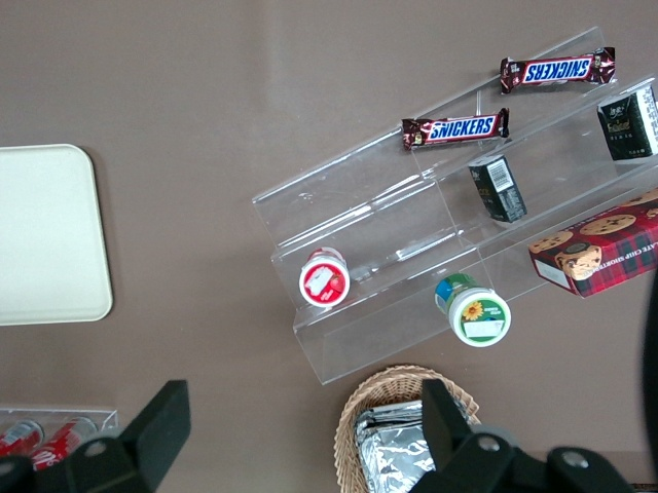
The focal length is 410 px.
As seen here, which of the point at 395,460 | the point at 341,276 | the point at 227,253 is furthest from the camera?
the point at 227,253

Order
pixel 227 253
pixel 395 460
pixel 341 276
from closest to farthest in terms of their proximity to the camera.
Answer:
pixel 341 276, pixel 395 460, pixel 227 253

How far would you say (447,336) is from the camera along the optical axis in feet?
1.994

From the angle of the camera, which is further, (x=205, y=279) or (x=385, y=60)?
(x=205, y=279)

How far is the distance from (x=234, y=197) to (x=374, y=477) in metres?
0.413

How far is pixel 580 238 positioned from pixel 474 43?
0.304m

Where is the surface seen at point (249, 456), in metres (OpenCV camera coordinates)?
(-0.134, 0.333, 0.639)

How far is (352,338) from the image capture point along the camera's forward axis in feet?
1.779

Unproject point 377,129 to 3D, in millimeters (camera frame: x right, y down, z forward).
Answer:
(58, -155, 556)

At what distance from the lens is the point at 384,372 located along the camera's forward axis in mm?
606

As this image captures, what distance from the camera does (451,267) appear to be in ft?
1.593

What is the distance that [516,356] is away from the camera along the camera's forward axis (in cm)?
61.1

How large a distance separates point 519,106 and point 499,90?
0.115 ft

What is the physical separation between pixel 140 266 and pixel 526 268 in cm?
52.2

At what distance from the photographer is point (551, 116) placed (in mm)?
548

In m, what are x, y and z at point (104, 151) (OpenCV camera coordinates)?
(-0.318, -0.127, 0.565)

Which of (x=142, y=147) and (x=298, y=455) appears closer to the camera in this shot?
(x=142, y=147)

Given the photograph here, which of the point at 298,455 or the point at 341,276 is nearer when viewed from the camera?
the point at 341,276

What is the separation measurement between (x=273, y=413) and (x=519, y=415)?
378 mm

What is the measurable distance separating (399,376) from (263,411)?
0.217 meters

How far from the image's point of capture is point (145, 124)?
55.8 centimetres

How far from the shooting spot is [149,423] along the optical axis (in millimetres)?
113

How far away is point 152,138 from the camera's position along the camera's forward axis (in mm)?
561
